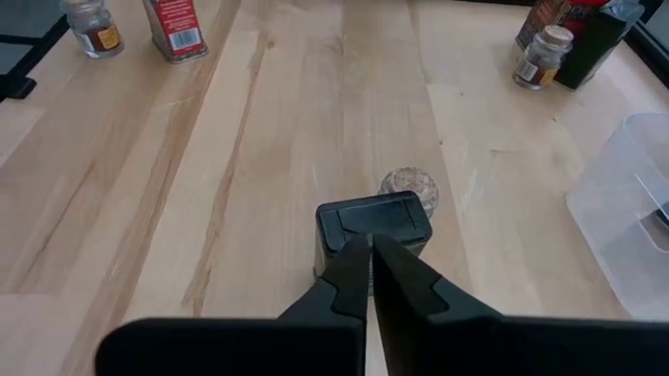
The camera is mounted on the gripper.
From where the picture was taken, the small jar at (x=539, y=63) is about 37 centimeters away.
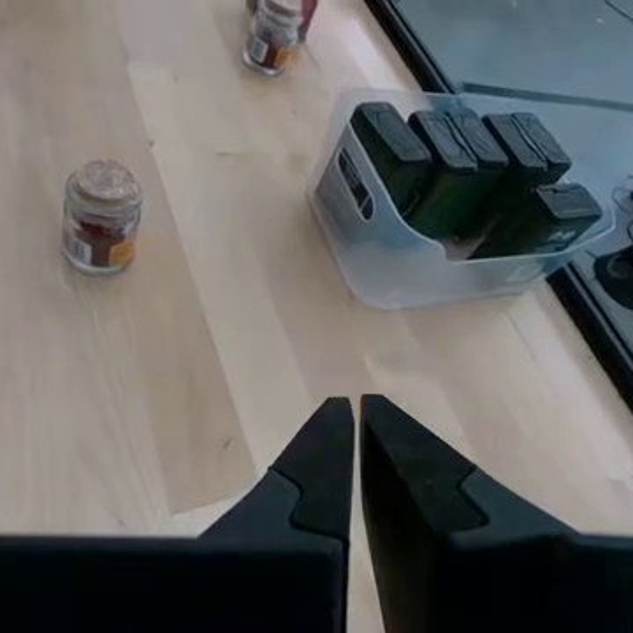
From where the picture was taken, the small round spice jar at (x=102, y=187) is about 30 centimeters away.
